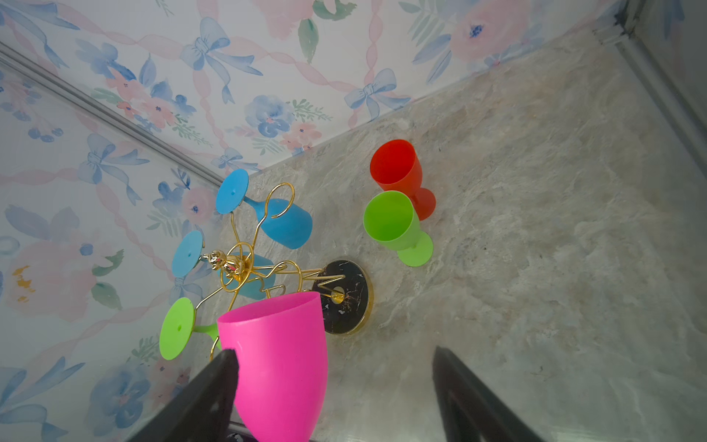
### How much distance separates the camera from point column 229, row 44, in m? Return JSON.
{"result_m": 0.570}

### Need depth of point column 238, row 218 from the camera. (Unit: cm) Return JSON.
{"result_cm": 89.7}

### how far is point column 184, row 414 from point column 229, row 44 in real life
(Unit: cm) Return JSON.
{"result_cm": 69.4}

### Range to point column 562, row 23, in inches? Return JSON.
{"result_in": 20.0}

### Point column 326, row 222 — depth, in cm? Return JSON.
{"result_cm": 67.4}

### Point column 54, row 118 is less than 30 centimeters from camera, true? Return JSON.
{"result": false}

